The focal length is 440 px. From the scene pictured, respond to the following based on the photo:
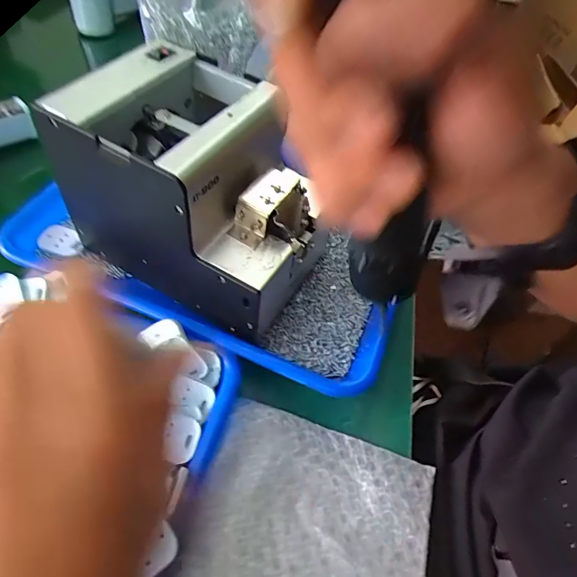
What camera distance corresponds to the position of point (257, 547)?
28.0cm

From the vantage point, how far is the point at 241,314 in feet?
1.066

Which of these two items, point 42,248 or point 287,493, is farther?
point 42,248

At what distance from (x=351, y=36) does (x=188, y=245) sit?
7.78 inches

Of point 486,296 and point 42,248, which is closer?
point 486,296

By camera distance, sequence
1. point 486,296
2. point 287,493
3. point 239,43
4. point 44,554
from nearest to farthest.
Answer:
point 44,554 < point 486,296 < point 287,493 < point 239,43

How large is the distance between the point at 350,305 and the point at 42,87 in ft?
2.771

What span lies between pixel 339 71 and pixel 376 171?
0.116ft

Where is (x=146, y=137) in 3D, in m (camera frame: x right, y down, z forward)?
(-0.114, -0.121, 0.354)

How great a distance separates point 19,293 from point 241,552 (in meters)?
0.244

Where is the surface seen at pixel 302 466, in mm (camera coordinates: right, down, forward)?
(10, 126, 311)

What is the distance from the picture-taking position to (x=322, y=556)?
28.0 centimetres

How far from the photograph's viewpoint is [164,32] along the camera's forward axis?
46.2 centimetres

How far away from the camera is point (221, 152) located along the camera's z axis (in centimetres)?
28.2

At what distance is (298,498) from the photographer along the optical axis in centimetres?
30.1

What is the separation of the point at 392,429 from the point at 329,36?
0.960 feet

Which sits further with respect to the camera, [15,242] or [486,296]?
[15,242]

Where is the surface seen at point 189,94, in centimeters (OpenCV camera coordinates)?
(-7.8, -15.3, 34.6)

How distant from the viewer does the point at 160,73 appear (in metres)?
0.312

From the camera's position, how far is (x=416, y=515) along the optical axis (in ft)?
0.981

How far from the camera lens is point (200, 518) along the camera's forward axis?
284 mm

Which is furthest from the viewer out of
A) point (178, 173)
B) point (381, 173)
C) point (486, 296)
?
point (178, 173)

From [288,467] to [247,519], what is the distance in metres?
0.043
